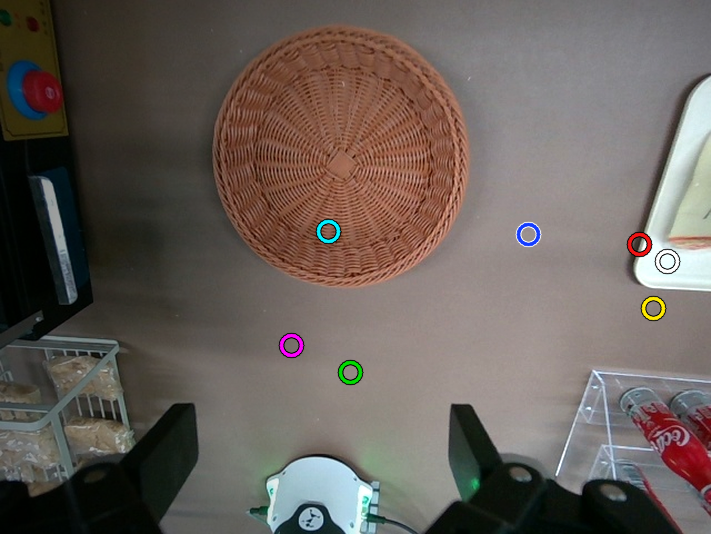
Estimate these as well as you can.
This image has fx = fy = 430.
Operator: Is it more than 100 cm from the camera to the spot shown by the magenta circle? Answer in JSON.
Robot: {"estimate": false}
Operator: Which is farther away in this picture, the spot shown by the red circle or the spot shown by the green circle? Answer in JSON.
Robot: {"estimate": "spot shown by the green circle"}
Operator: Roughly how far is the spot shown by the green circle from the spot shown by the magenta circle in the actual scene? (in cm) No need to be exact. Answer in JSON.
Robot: {"estimate_cm": 10}
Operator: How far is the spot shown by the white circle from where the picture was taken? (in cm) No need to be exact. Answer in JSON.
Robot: {"estimate_cm": 56}
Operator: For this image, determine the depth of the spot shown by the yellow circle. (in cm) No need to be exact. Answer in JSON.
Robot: {"estimate_cm": 60}
